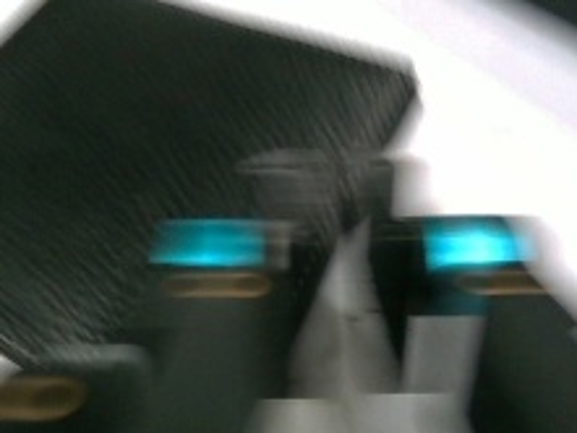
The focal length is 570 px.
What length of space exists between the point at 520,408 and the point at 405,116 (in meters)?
0.09

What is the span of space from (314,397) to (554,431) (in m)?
0.06

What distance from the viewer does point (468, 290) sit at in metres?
0.07

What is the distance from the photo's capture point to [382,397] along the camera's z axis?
10.6 centimetres

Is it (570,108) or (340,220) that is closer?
(340,220)

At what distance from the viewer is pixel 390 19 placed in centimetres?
15.5

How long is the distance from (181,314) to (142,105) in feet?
0.26

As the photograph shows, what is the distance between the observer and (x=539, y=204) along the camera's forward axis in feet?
0.40

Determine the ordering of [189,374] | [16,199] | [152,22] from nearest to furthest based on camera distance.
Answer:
[189,374] → [16,199] → [152,22]

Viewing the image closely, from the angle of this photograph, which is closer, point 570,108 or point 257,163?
point 257,163

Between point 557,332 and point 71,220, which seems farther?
point 71,220

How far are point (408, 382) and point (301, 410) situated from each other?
21 mm

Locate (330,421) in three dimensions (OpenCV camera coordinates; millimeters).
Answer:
(8, 38, 105)

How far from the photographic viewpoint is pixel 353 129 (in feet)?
0.36

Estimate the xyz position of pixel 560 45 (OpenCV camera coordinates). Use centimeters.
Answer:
(6.7, -4.2, 14.0)

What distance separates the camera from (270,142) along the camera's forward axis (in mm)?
112

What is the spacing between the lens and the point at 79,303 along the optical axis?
0.10 metres

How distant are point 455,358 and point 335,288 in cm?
3.0

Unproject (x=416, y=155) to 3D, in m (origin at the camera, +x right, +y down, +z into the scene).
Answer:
(0.029, -0.014, 0.132)

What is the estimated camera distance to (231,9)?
6.60 inches

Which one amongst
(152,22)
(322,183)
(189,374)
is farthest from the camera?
(152,22)

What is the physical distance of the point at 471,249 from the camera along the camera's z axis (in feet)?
0.27

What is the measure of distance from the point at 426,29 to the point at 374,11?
16 millimetres
